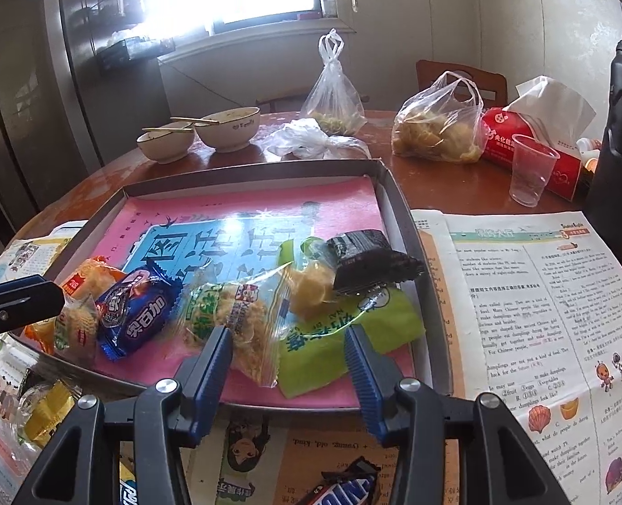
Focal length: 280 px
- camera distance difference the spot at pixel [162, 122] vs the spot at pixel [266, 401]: 94.9 cm.
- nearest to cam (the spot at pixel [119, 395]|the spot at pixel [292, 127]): The spot at pixel [119, 395].
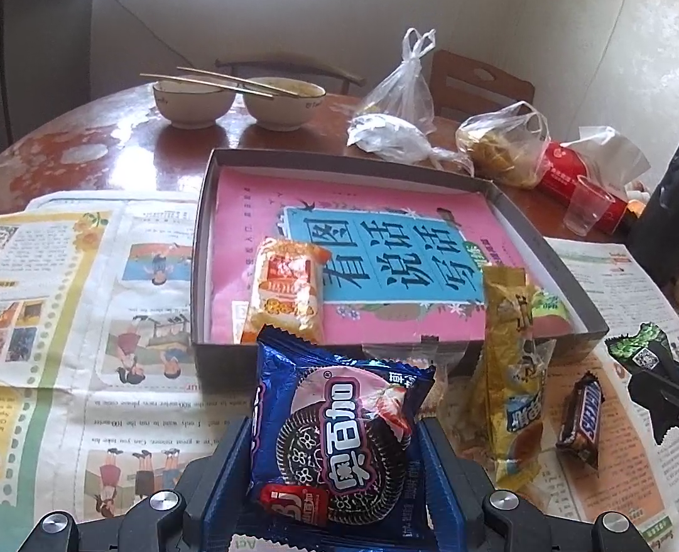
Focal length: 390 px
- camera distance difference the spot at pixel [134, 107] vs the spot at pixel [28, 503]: 39.8 cm.
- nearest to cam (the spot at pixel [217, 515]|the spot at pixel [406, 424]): The spot at pixel [217, 515].
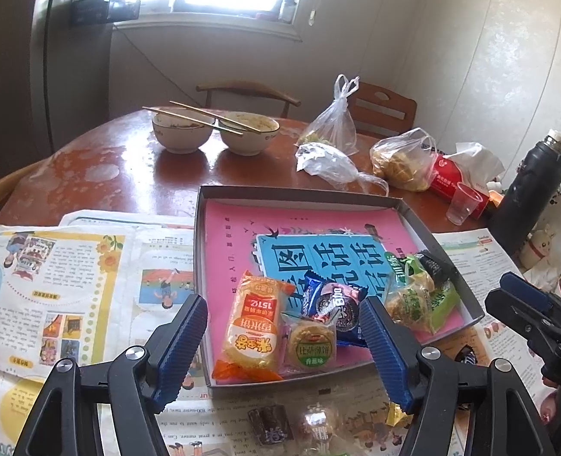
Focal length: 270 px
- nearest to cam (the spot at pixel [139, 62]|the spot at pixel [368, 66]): The spot at pixel [139, 62].
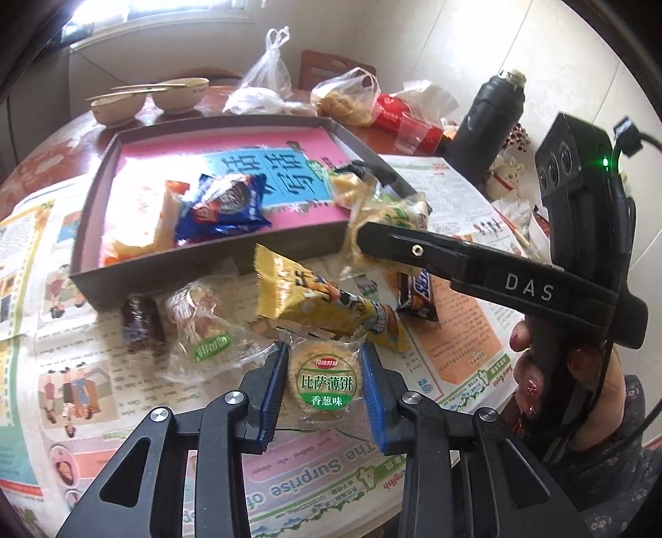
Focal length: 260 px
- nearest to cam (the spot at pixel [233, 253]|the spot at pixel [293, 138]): The spot at pixel [233, 253].
